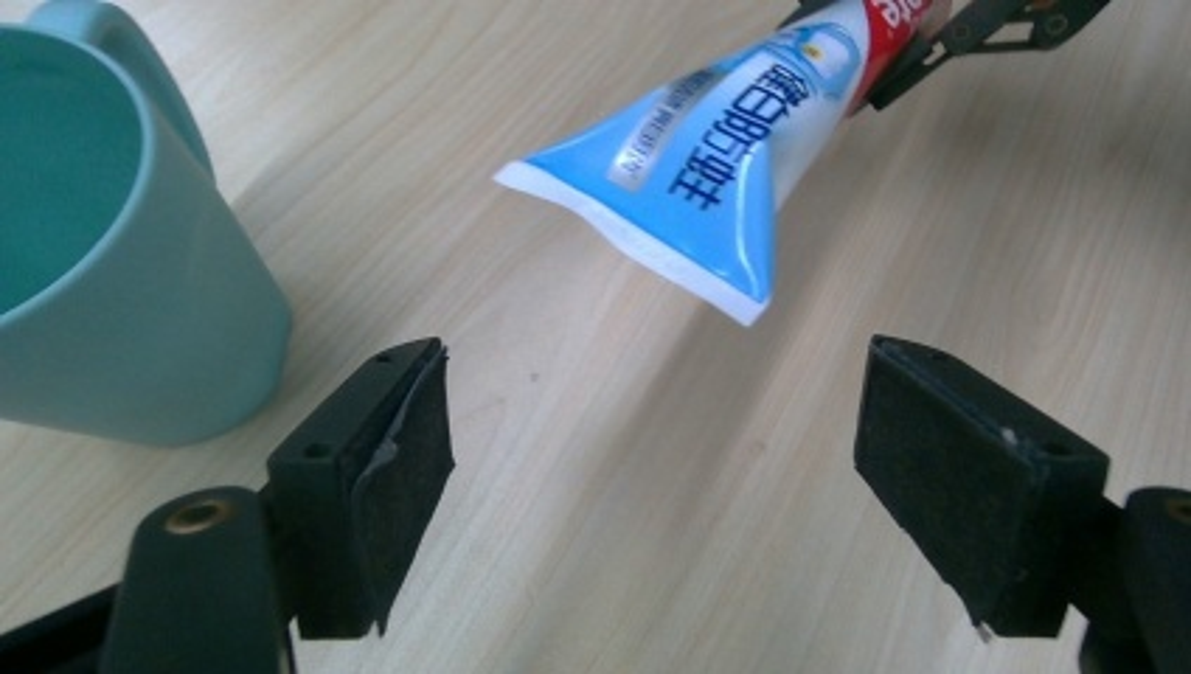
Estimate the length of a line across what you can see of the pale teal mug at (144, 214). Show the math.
Real size ≈ 11.9 cm
Endpoints: (144, 37), (144, 442)
Size in pixels = 442 - 37 = 405 px
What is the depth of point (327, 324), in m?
0.229
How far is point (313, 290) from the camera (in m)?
0.234
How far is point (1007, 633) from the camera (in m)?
0.072
